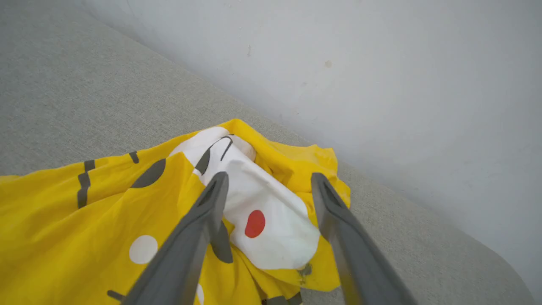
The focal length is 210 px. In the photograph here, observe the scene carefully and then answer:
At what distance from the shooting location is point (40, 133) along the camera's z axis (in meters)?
0.19

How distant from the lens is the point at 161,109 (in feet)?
0.83

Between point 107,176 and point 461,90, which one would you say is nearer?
point 107,176

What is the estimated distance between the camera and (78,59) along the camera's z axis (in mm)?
260

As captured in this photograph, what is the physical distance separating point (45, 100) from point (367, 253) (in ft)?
1.03

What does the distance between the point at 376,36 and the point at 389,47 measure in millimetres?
22

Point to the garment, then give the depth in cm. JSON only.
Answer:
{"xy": [85, 237], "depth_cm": 13.8}

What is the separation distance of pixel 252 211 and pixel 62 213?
147mm

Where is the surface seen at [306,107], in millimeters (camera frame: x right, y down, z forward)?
(70, -83, 391)

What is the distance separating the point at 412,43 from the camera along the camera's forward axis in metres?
0.25

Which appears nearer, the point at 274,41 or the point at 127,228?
the point at 127,228

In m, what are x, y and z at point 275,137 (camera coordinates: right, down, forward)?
(0.008, -0.020, 0.287)

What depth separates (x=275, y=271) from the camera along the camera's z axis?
153 millimetres

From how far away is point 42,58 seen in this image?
24.0 cm

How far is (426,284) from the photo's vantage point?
0.23 metres

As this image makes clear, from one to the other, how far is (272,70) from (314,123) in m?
0.13

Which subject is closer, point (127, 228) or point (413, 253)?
point (127, 228)

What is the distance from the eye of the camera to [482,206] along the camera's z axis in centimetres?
38.1
